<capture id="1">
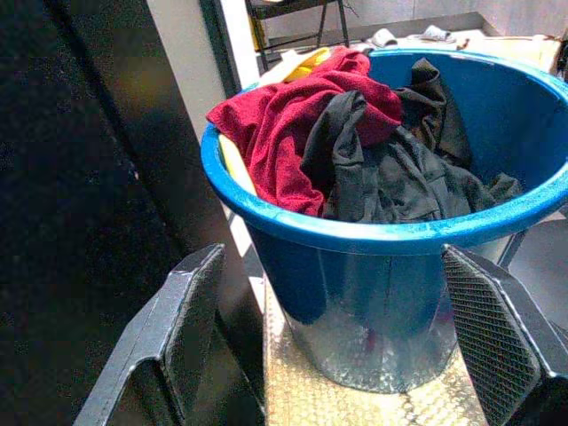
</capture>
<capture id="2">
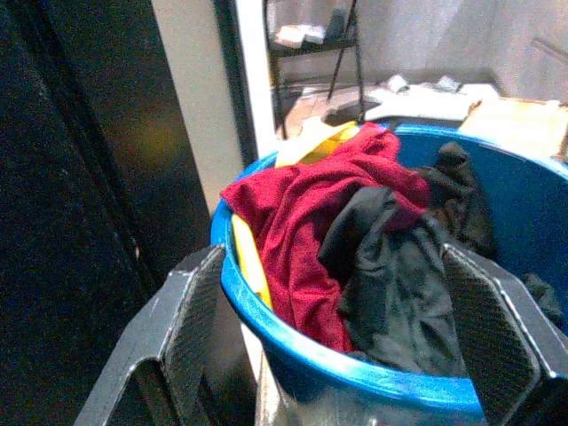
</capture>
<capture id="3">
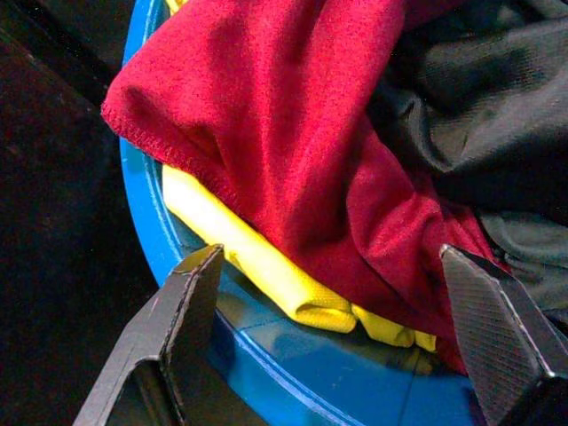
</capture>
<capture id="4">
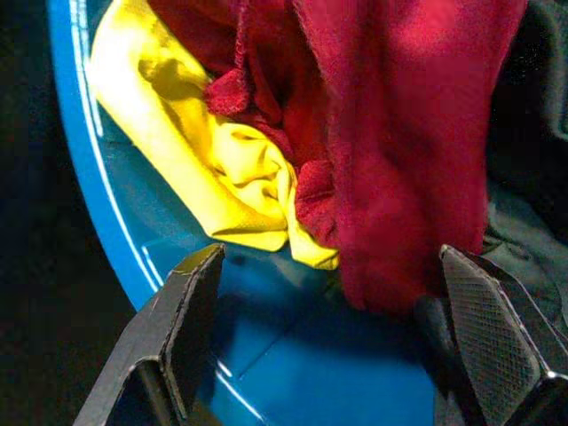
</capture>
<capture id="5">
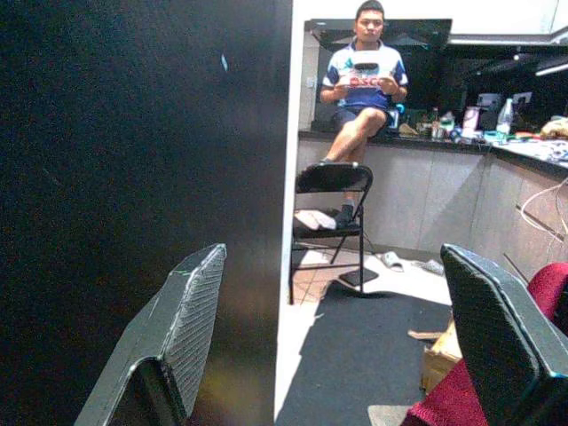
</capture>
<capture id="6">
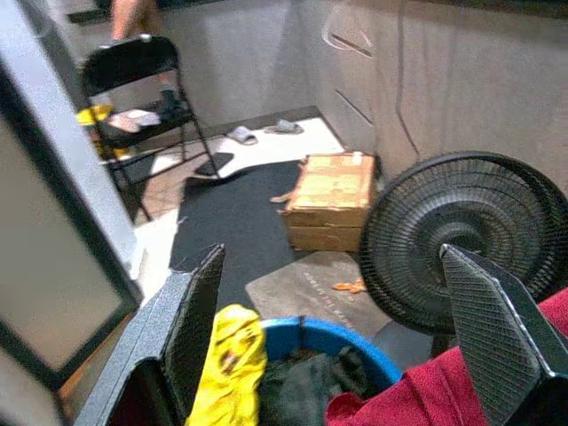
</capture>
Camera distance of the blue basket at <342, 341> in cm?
About 47.7 centimetres.
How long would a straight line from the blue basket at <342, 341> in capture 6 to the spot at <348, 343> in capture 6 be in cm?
Straight line: 0.9 centimetres.
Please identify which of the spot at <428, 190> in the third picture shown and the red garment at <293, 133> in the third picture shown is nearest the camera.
The red garment at <293, 133> in the third picture shown is the nearer one.
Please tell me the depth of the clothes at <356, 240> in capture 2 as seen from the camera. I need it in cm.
Estimated at 26.4 centimetres.
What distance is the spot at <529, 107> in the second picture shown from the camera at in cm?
The spot at <529, 107> in the second picture shown sits about 112.3 centimetres away.
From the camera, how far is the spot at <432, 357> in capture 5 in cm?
Roughly 116.9 centimetres.
